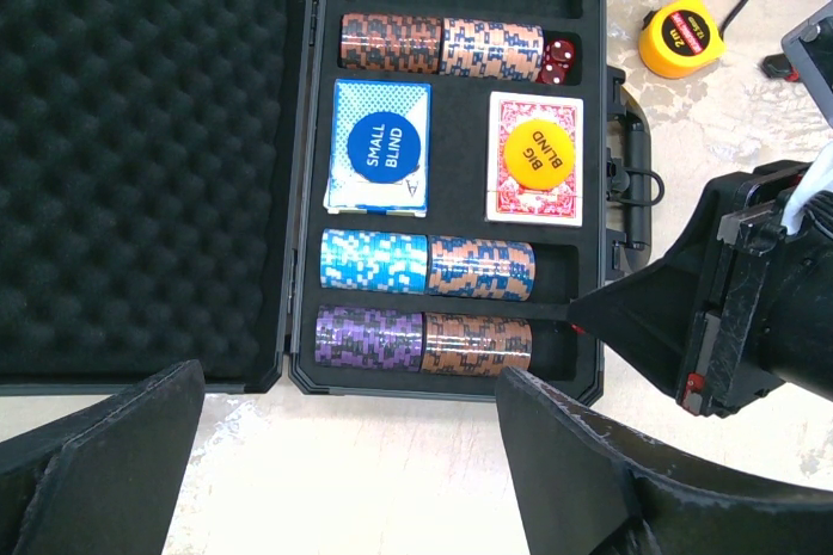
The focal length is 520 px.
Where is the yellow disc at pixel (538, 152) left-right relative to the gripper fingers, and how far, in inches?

Right 4.6 in

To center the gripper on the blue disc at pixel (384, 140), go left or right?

Right

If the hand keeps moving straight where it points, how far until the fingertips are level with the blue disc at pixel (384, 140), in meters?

0.220 m

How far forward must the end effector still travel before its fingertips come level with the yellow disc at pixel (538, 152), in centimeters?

22.0 cm

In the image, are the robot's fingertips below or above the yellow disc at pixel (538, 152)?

Below

